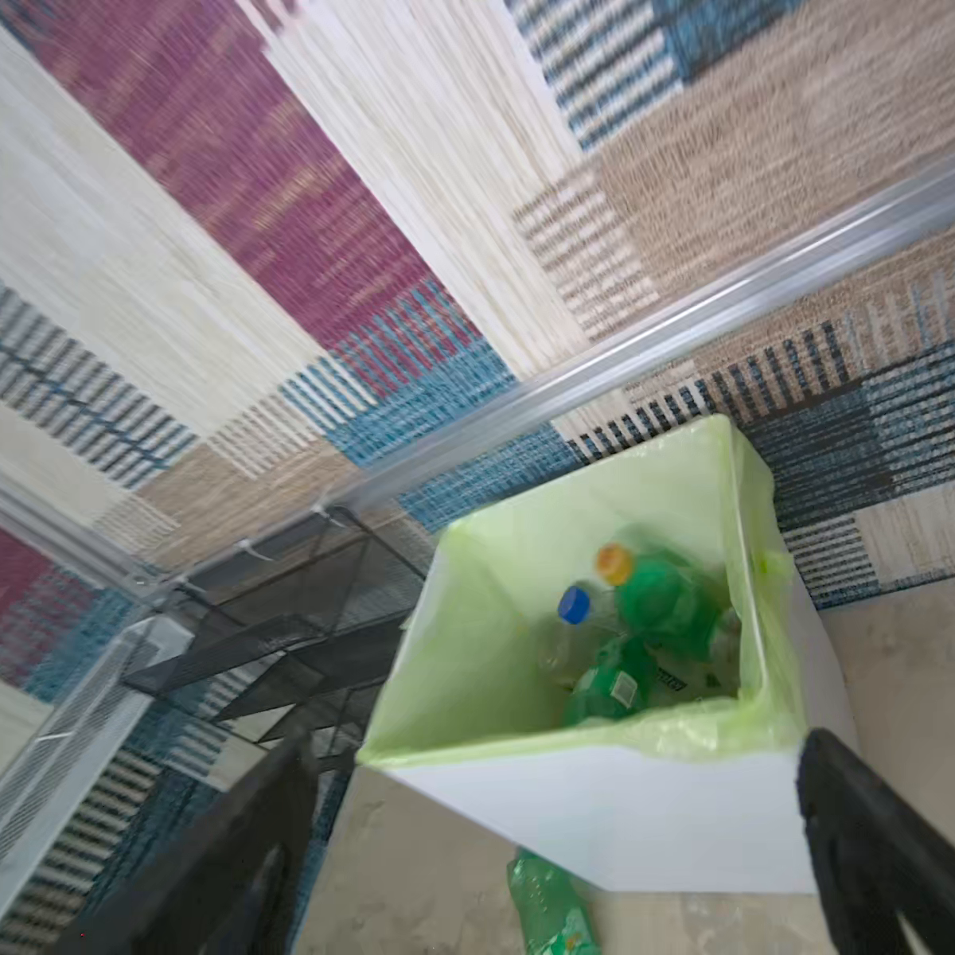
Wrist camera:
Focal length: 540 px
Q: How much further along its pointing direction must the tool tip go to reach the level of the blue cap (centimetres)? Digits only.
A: 34.2
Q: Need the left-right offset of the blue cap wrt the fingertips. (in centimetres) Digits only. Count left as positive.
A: -2.5
